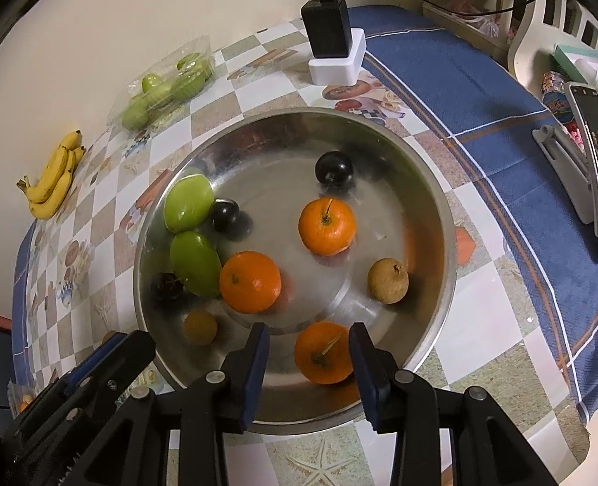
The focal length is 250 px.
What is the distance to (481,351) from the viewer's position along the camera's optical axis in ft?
0.401

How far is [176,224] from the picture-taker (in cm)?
17.7

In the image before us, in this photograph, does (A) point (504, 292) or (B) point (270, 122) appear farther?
(B) point (270, 122)

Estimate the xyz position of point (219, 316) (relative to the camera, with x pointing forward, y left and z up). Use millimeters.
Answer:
(178, 60, -54)

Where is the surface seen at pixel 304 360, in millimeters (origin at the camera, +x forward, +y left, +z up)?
(127, -3, -64)

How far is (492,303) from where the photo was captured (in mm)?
131

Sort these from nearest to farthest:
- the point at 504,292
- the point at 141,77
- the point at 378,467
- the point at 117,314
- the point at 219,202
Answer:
the point at 378,467 → the point at 504,292 → the point at 219,202 → the point at 117,314 → the point at 141,77

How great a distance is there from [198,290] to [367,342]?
0.406ft

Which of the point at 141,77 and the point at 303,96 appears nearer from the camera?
the point at 303,96

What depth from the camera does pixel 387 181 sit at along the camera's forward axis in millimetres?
170

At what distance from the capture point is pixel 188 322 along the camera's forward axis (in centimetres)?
16.2

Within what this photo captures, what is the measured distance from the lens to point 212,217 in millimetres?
187

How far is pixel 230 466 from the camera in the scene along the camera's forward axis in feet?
0.432

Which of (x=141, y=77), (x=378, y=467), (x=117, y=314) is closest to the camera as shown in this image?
(x=378, y=467)

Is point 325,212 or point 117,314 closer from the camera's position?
point 325,212

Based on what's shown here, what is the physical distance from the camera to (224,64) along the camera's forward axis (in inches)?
12.68

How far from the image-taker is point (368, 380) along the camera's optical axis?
2.83 inches

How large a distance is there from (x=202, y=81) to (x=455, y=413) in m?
0.409

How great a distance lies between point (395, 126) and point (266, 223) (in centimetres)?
14.1

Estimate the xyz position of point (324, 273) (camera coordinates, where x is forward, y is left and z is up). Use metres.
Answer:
(0.170, -0.017, -0.020)

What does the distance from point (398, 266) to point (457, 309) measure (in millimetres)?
55

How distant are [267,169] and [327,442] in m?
0.214

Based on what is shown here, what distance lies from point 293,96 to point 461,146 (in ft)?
0.585
